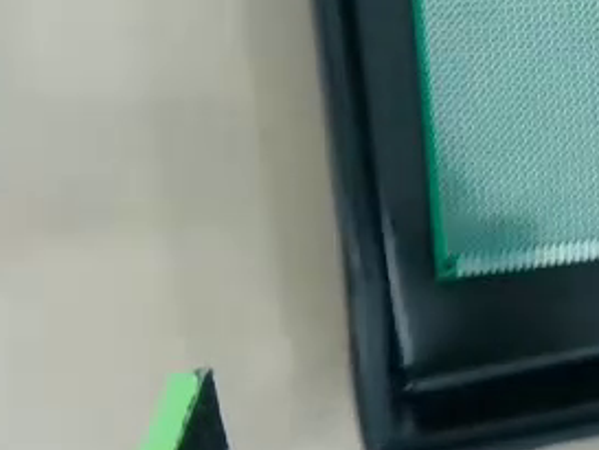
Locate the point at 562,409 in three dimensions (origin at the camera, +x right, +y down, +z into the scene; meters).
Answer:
(0.071, 0.052, 0.207)

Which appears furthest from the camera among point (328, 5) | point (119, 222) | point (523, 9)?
point (119, 222)

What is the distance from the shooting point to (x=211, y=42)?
22.1 cm

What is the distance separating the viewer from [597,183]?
0.716 feet

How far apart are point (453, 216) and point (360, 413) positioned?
2.44 inches

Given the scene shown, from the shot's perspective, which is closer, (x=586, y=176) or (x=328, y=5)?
(x=328, y=5)

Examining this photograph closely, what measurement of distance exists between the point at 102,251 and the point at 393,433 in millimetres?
100

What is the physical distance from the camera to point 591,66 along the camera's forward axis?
21.3 cm

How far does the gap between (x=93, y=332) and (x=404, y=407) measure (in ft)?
0.32

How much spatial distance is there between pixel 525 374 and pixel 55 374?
0.14 m

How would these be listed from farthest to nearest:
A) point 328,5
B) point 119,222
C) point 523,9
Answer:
1. point 119,222
2. point 523,9
3. point 328,5

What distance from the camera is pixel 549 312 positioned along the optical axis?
227 mm

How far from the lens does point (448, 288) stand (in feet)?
0.74

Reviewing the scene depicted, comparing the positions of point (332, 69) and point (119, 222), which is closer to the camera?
point (332, 69)

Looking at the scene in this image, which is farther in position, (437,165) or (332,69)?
(437,165)

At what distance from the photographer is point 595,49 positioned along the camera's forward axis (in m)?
0.21

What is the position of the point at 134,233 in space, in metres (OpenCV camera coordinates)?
(-0.049, 0.003, 0.233)

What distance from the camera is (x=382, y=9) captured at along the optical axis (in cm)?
21.3

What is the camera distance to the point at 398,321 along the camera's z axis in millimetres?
229

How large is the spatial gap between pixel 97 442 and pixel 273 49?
0.446 ft

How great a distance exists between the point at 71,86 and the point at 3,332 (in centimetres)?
8.1

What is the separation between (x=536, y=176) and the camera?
0.22m

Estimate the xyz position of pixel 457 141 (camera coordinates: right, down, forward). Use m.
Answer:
(0.044, -0.023, 0.219)
